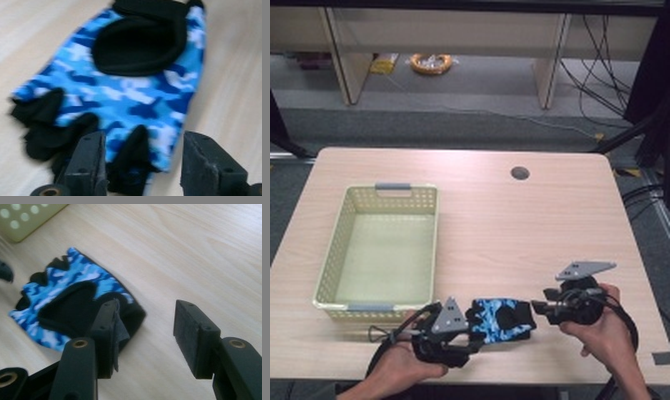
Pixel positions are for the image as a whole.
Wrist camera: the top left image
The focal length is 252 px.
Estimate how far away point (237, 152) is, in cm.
15.2
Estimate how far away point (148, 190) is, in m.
0.134
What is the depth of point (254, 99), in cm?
17.5
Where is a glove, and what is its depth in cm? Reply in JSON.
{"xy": [134, 94], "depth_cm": 14.0}
